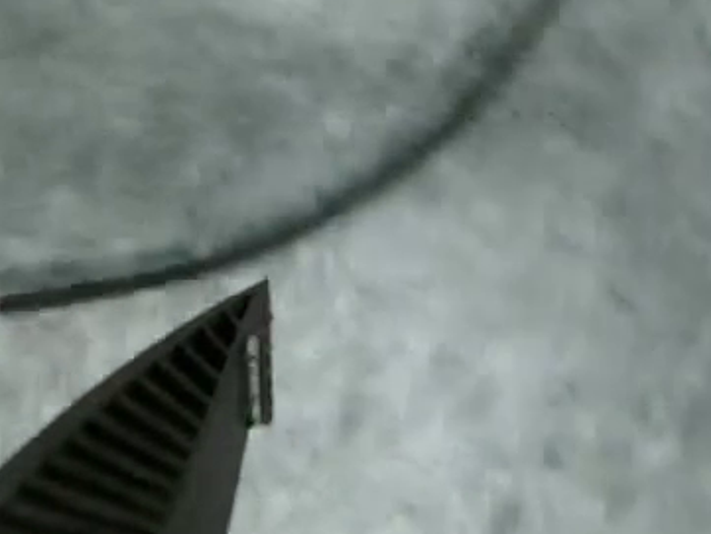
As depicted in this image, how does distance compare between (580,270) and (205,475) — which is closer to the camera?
(205,475)

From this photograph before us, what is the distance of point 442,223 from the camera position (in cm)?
16.3

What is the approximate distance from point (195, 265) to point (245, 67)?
0.04m

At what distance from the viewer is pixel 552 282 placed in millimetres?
164

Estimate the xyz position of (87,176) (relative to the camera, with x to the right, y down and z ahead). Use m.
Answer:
(-0.049, -0.017, 0.161)

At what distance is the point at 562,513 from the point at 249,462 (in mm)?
57

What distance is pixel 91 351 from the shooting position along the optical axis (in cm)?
16.2

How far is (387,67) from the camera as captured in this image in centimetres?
16.2

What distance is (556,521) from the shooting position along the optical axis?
16.5 centimetres

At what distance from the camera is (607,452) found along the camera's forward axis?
16.5 cm

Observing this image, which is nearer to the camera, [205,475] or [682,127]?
[205,475]

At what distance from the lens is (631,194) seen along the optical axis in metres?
0.17

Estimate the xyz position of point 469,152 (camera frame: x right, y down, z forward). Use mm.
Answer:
(21, -21, 163)

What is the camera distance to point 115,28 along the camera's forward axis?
16.0cm

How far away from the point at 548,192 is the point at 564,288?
0.058 ft

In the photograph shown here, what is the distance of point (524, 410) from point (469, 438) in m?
0.01

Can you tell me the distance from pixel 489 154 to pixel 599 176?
0.02m

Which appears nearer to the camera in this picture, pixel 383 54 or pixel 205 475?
pixel 205 475

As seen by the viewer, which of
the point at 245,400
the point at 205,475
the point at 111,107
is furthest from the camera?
the point at 111,107

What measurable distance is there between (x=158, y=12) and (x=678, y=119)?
9.8 centimetres

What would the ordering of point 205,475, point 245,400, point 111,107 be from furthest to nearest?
1. point 111,107
2. point 245,400
3. point 205,475

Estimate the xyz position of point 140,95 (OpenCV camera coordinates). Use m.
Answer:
(-0.040, -0.031, 0.160)

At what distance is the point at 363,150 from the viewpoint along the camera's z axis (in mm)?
162
